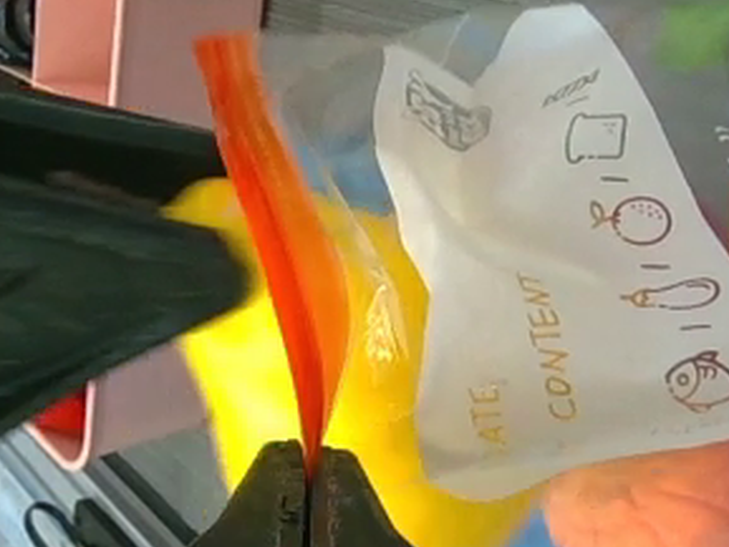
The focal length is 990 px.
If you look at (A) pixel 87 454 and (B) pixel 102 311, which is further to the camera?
(A) pixel 87 454

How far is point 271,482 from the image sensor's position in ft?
0.391

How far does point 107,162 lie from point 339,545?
0.103 m

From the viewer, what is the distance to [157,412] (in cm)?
51.3

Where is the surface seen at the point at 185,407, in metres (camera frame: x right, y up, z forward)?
(-0.097, -0.073, 0.529)

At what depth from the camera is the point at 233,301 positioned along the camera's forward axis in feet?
0.545

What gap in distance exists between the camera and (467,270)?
177mm

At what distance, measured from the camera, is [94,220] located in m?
0.156

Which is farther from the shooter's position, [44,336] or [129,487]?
[129,487]

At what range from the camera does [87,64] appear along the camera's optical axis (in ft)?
1.754

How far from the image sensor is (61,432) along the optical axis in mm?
513

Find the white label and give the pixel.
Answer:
(543, 270)

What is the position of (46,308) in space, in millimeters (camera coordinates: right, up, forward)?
(-53, -6, 163)

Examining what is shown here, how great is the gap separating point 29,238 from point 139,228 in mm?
17

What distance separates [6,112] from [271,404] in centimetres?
7.0

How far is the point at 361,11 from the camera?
1.426 ft

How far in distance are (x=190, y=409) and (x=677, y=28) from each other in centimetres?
32.8
